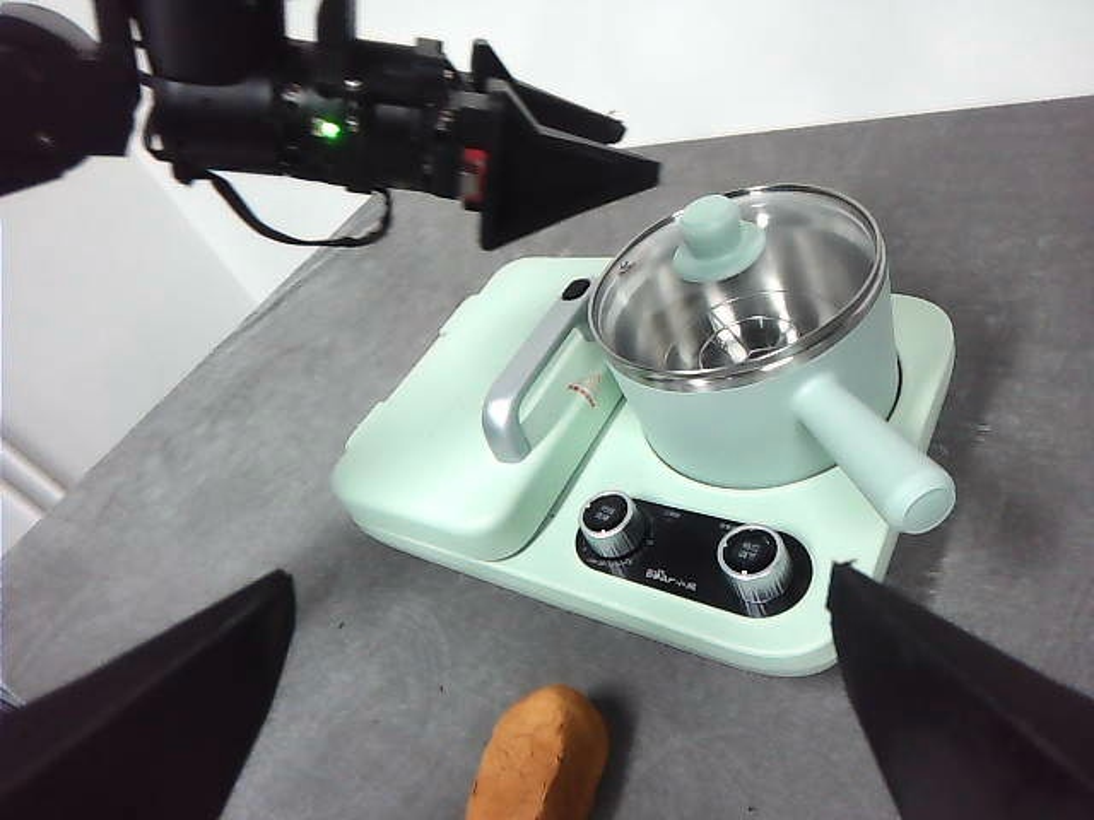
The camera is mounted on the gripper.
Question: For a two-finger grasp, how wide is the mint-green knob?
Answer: Roughly 1.6 in

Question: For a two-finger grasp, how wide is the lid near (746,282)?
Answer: Roughly 3.8 in

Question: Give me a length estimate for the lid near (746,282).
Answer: Roughly 6.0 in

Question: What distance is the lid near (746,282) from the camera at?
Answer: Roughly 16.3 in

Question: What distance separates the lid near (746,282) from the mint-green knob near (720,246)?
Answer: Roughly 1.6 in

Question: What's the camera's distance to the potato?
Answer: Roughly 14.7 in

